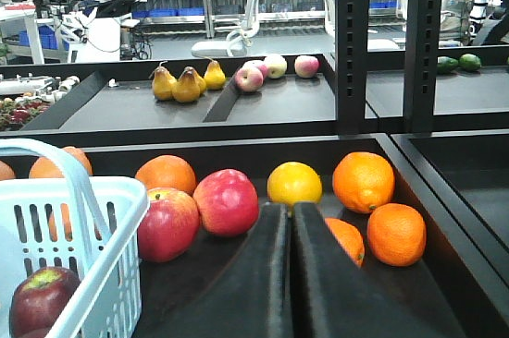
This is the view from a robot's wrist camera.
**Question:** If the image is split into two equal columns numbered 0 and 1 from the right, which holds the basket handle, column 1 or column 0?
A) column 1 B) column 0
**Answer:** A)

**Question:** If the apple's image x-coordinate (increasing rightward) were mistakenly reported using the basket handle's, would the value be too large or too small?
A) too large B) too small
**Answer:** B)

